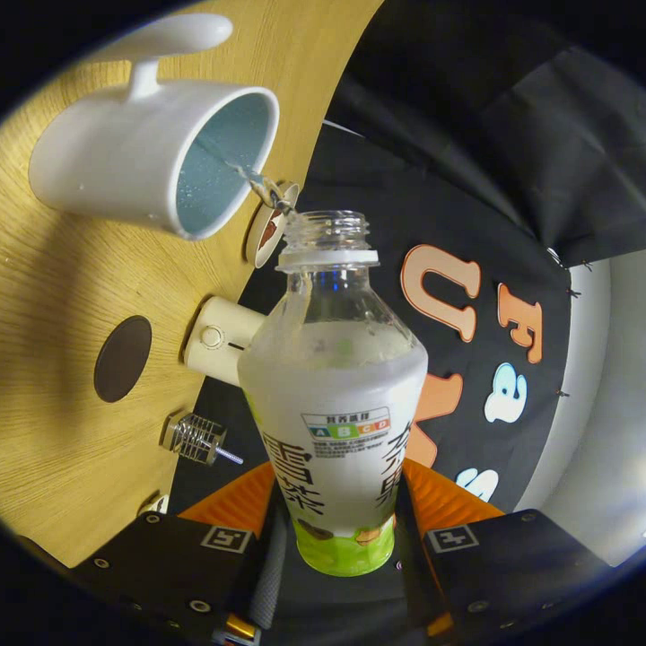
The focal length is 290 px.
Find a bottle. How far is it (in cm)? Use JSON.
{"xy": [333, 360], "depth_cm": 7.3}
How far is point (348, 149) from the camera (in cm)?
80.8
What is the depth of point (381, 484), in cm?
9.0
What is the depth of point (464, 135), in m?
0.67
